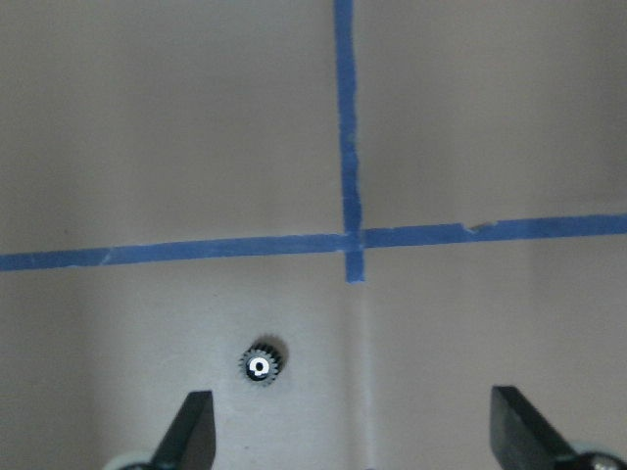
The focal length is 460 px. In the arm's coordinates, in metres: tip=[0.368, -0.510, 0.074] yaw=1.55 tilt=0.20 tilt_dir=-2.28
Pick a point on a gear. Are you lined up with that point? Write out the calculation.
Gear: at (260, 362)
Spot straight below the gripper: (362, 346)
Offset right in the image ≈ -0.055 m
Offset up in the image ≈ -0.009 m
Image right, in the arm's axes = (cos(yaw), sin(yaw)) = (cos(1.55), sin(1.55)) = (0.021, 1.000)
Image up, in the arm's axes = (-sin(yaw), cos(yaw)) = (-1.000, 0.021)
Move = offset right × image right + offset up × image up = -0.055 × (0.021, 1.000) + (-0.009) × (-1.000, 0.021) = (0.008, -0.055) m
New position = tip + move = (0.368, -0.510) + (0.008, -0.055) = (0.376, -0.565) m
Length of the move = √(0.008² + (-0.055)²) = 0.056 m
Lined up (within 0.02 m)? 0.056 ≥ 0.02, so no
